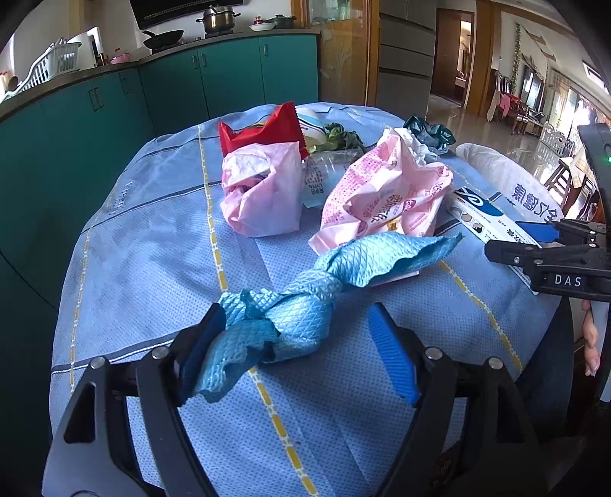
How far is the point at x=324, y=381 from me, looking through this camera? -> About 11.1 centimeters.
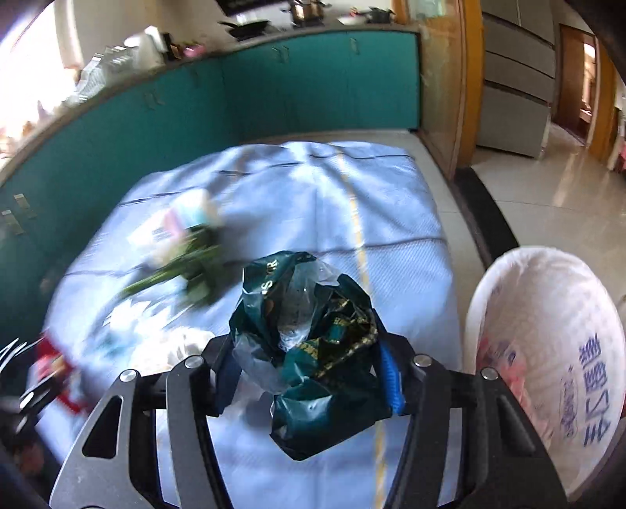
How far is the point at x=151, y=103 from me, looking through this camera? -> About 70.7 centimeters.
